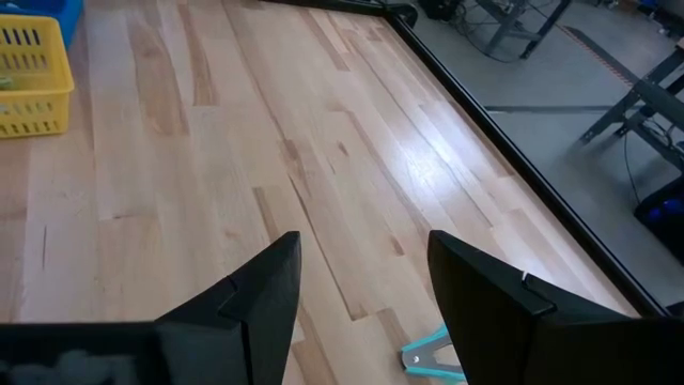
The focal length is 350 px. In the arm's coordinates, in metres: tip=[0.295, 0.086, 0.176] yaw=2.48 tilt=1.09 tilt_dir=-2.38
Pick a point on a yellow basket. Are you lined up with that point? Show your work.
Yellow basket: pixel (34, 63)
Where the gripper would land if it went straight down: below the image
Offset right in the image ≈ -0.285 m
Offset up in the image ≈ 0.266 m
Image right, in the arm's axes = (cos(yaw), sin(yaw)) = (cos(2.48), sin(2.48)) = (-0.789, 0.614)
Image up, in the arm's axes = (-sin(yaw), cos(yaw)) = (-0.614, -0.789)
Move = offset right × image right + offset up × image up = -0.285 × (-0.789, 0.614) + 0.266 × (-0.614, -0.789) = (0.062, -0.385) m
New position = tip + move = (0.295, 0.086) + (0.062, -0.385) = (0.357, -0.299) m
Distance to move = √(0.062² + (-0.385)²) = 0.390 m
Lined up (within 0.02 m)? 0.390 ≥ 0.02, so no
